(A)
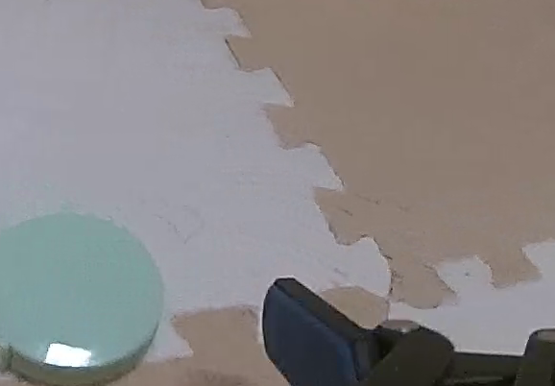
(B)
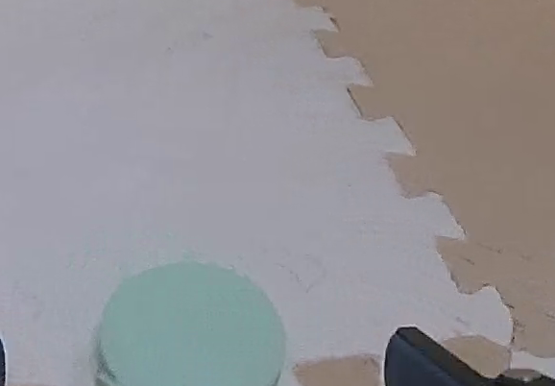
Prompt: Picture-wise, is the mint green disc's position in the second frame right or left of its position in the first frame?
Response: right

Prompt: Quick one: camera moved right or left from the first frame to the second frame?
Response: left

